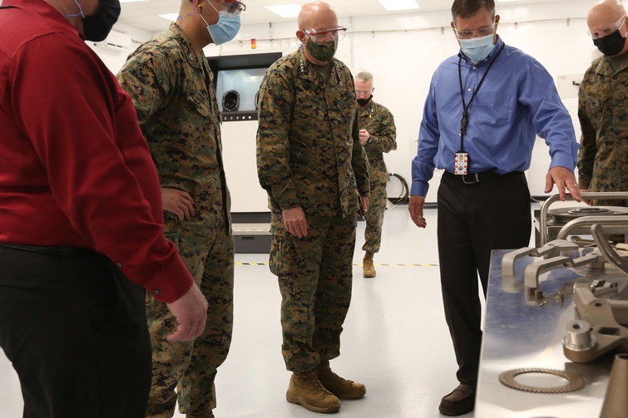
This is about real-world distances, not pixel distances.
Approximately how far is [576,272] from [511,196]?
91cm

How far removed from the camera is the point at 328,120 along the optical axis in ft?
9.24

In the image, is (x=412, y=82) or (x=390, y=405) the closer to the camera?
(x=390, y=405)

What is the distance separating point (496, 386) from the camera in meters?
0.96

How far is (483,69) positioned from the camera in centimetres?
268

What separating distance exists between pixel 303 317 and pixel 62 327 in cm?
159

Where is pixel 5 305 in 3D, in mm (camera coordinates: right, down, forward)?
(-590, 184, 1277)

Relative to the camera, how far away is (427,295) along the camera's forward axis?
15.9 ft

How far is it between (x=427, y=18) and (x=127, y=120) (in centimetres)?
1114

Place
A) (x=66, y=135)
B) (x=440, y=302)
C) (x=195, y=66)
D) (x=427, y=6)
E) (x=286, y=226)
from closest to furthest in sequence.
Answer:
(x=66, y=135) < (x=195, y=66) < (x=286, y=226) < (x=440, y=302) < (x=427, y=6)

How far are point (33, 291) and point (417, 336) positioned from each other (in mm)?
2859

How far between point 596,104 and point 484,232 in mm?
1093

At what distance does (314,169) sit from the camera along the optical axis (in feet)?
9.22

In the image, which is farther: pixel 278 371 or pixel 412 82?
pixel 412 82

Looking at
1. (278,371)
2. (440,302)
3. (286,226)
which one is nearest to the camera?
(286,226)

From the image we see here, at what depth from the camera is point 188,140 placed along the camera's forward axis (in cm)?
211

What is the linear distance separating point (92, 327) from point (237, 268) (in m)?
4.90

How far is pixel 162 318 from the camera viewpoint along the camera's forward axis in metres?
2.07

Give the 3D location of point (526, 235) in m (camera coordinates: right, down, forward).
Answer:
(0.86, 0.11, 2.65)

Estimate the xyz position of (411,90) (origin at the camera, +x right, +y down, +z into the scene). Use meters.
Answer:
(1.77, -2.15, 11.96)

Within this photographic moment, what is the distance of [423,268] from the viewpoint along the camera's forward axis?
5924 millimetres

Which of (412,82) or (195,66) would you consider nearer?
(195,66)

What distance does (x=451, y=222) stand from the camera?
8.93 feet
